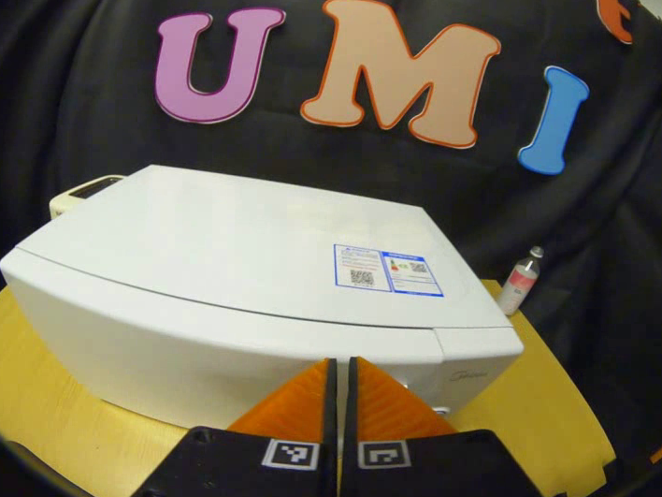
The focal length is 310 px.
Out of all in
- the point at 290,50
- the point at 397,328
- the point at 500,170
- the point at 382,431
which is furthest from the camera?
the point at 500,170

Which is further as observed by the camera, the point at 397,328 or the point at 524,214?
the point at 524,214

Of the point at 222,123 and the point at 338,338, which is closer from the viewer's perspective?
the point at 338,338

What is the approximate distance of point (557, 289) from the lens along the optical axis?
626 mm

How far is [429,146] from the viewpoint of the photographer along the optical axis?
1.662 feet

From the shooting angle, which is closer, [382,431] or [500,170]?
[382,431]

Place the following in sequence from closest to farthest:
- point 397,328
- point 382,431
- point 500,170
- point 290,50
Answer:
point 382,431
point 397,328
point 290,50
point 500,170

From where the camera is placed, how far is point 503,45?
1.236ft

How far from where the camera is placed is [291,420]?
88 mm

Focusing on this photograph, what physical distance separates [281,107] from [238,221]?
378mm

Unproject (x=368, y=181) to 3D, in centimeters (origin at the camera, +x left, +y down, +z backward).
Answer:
(-7.2, -14.6, -55.4)

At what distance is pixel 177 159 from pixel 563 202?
2.891ft

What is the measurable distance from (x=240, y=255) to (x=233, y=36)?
54.9 centimetres

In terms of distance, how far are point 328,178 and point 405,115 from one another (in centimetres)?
20.0

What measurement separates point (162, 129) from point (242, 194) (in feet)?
1.505

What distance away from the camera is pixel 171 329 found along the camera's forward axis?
0.431 feet

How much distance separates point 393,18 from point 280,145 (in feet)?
1.174

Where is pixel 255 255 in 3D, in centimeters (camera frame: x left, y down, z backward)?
(5.2, 0.5, -20.2)

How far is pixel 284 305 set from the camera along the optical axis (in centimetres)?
16.5

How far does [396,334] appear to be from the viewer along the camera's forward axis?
160 mm

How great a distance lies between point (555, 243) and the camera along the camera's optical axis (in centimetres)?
56.9

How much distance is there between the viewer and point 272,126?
1.715 feet

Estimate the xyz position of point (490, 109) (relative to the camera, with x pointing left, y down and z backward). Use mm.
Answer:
(-302, -299, -452)
